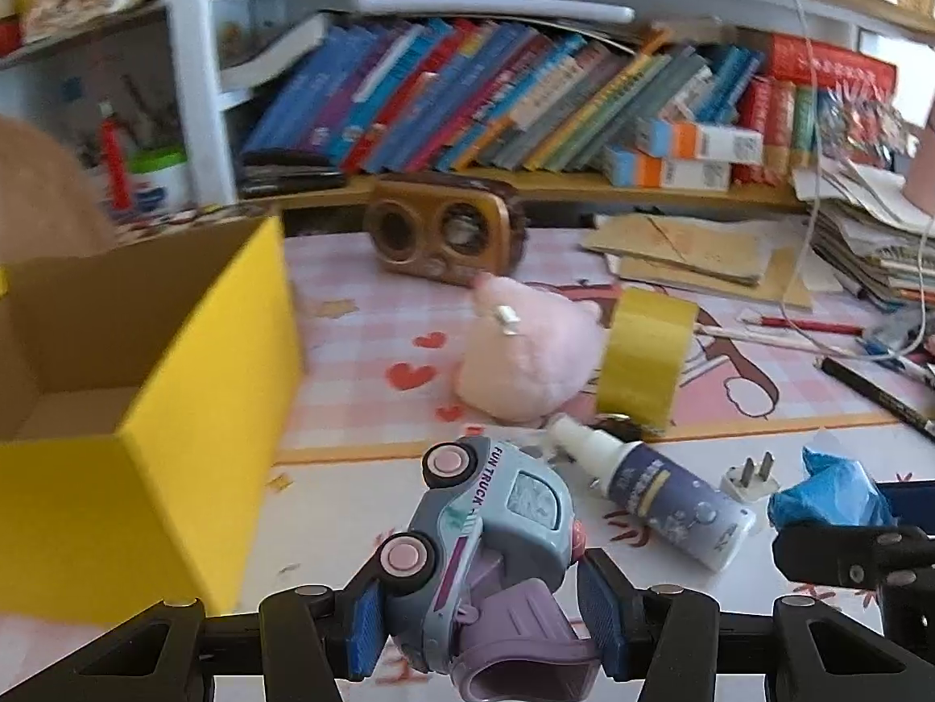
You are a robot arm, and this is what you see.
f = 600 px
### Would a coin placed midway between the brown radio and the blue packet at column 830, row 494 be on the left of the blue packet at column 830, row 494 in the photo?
yes

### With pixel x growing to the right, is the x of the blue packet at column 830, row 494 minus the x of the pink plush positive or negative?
positive

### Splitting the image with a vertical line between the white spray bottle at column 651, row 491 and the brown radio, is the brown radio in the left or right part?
left

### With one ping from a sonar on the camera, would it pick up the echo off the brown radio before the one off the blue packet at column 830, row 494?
no

